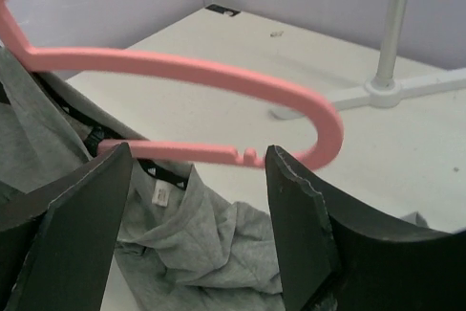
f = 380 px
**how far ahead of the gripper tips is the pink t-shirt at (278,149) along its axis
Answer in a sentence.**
I don't see a pink t-shirt.

